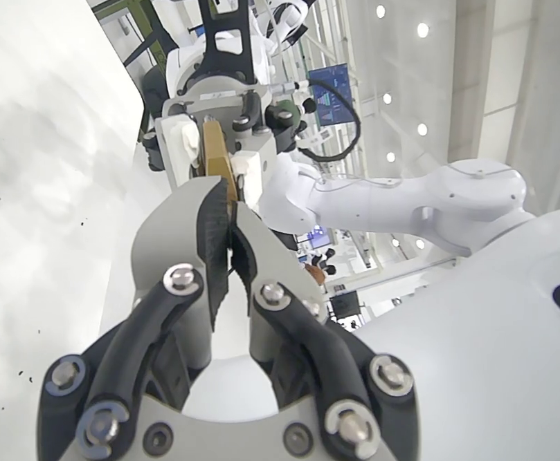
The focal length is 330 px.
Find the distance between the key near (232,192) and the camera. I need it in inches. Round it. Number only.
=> 5
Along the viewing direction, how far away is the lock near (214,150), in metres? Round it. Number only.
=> 0.13
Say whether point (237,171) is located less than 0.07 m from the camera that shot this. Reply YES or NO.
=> NO
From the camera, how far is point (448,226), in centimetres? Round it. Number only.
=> 51
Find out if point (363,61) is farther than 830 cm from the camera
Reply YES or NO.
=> NO
